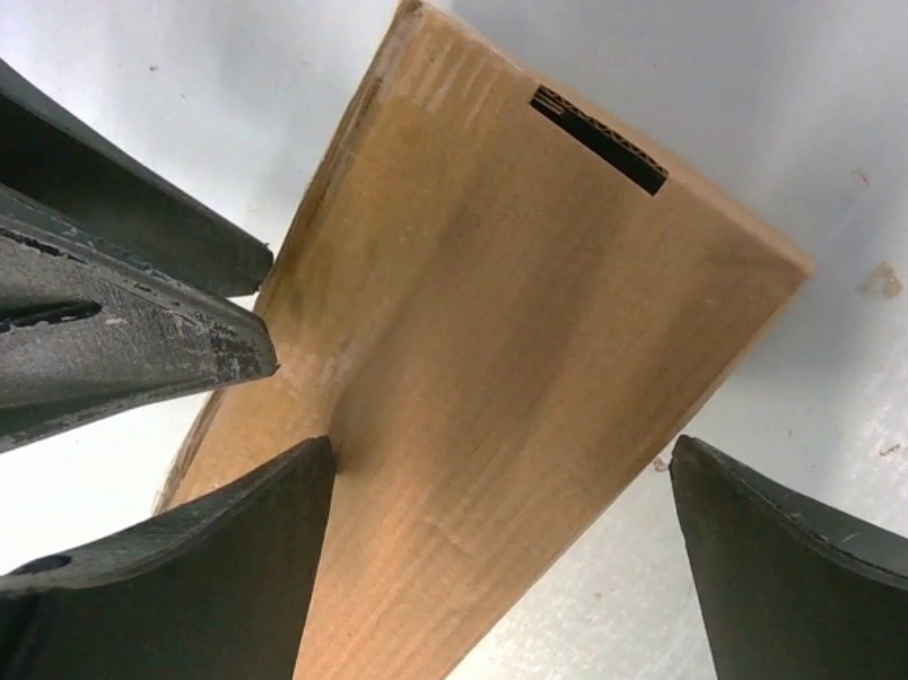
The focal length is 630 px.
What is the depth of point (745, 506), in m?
0.105
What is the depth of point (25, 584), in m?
0.065
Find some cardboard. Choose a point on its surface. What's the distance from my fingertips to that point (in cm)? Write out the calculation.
Where the fingertips would meet: at (498, 440), depth: about 14.9 cm
Cardboard: at (509, 295), depth: about 14.0 cm
Forward = object depth - fingertip depth = 14.0 - 14.9 = -0.9 cm
Right of the fingertips: about 0.2 cm
Down from the fingertips: about -3.3 cm
Straight-line distance = sqrt(forward^2 + right^2 + down^2) = sqrt((-0.9)^2 + 0.2^2 + (-3.3)^2) = 3.4 cm
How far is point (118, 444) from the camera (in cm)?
27.2
